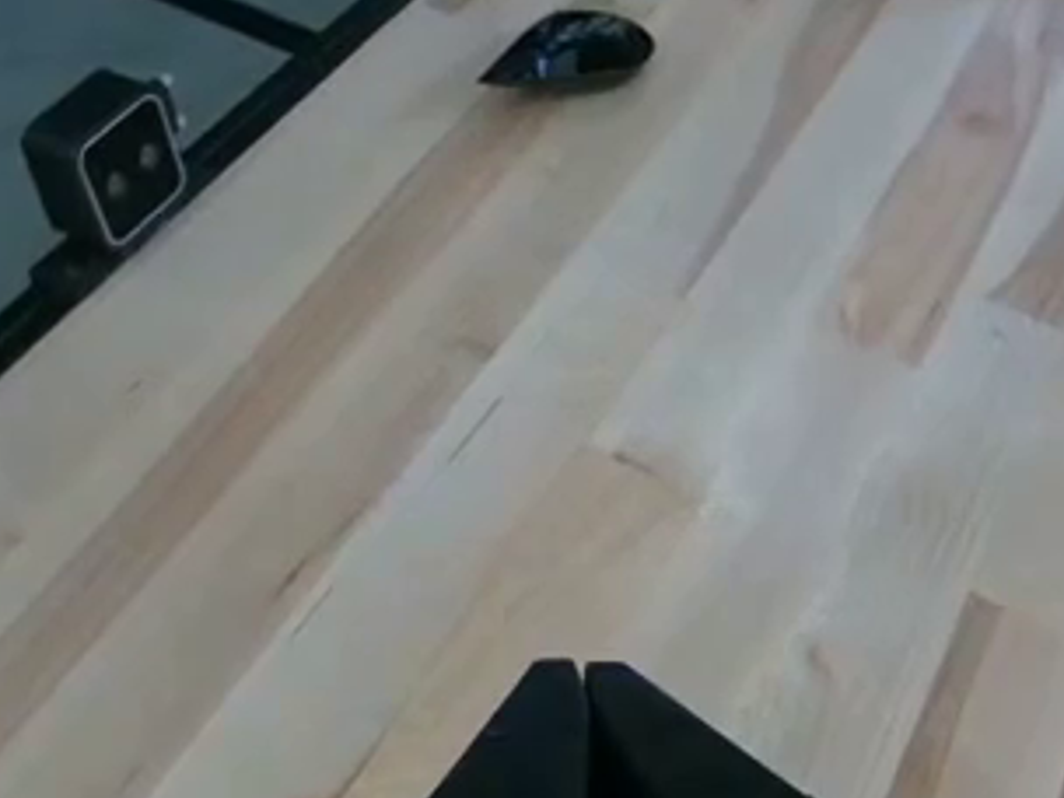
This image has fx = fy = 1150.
Input: How wide does the hand have to open to take the small black box seen at (103, 155)? Use a full sentence.
Output: Measured across, the small black box seen at (103, 155) comes to 5.3 cm.
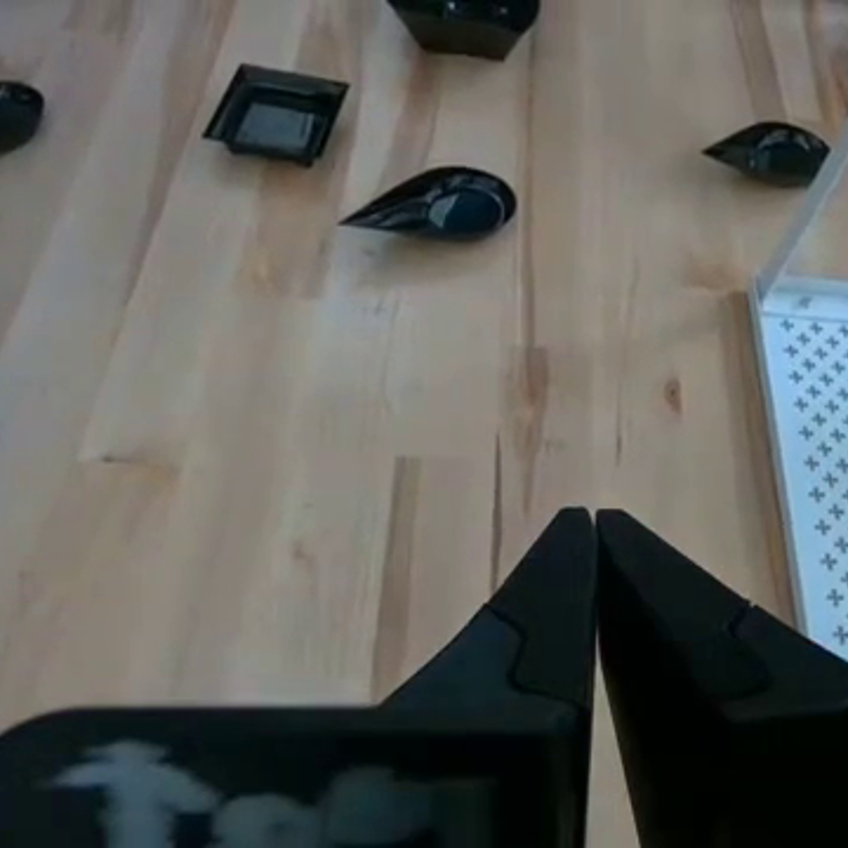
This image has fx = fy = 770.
Input: How wide does the hand have to open to take the square mini plate seen at (276, 109)? Use a full sentence.
Output: Measured across, the square mini plate seen at (276, 109) comes to 5.8 cm.
